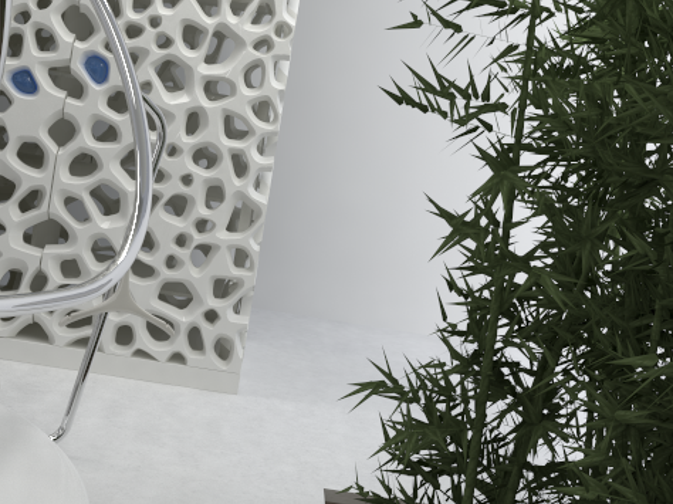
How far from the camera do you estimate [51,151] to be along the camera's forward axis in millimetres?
5794

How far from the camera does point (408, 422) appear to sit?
9.97ft

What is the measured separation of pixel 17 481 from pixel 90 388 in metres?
1.76

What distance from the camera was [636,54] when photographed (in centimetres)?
312

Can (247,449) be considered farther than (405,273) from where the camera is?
No

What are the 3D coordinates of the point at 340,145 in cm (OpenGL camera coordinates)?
(2, 69, -811)

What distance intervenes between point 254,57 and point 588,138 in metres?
2.90

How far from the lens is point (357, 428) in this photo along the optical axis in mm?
5762

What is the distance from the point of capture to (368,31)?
26.3 feet

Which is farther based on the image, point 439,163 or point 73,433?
point 439,163

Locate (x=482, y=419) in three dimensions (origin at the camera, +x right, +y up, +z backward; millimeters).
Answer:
(369, -423, -3259)

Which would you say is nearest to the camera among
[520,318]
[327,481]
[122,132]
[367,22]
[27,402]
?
[520,318]

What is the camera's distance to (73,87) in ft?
21.2

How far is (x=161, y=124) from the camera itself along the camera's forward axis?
468cm

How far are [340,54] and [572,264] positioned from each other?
15.5ft

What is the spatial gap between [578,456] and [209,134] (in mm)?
2258

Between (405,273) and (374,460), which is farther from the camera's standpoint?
(405,273)

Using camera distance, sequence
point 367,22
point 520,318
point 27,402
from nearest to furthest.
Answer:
point 520,318
point 27,402
point 367,22

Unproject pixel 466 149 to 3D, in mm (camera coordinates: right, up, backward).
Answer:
(840, 663, -8141)

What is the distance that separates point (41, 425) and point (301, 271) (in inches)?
132

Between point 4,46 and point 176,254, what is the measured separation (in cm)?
404

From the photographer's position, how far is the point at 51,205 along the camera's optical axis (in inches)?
229

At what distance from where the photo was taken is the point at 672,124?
2757 mm
